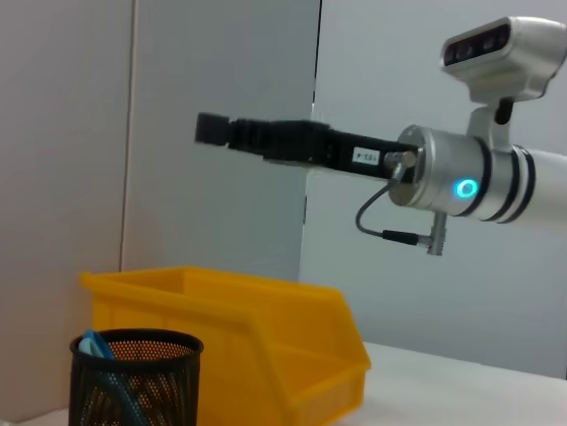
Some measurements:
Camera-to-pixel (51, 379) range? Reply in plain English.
Its depth is about 54.6 cm.
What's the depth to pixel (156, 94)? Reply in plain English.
It's roughly 63.4 cm from the lens.
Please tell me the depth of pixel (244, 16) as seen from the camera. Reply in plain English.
It's 76.1 cm away.
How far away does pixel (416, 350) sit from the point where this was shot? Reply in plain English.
Looks like 92.0 cm.
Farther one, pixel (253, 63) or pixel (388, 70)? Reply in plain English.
Pixel (388, 70) is more distant.
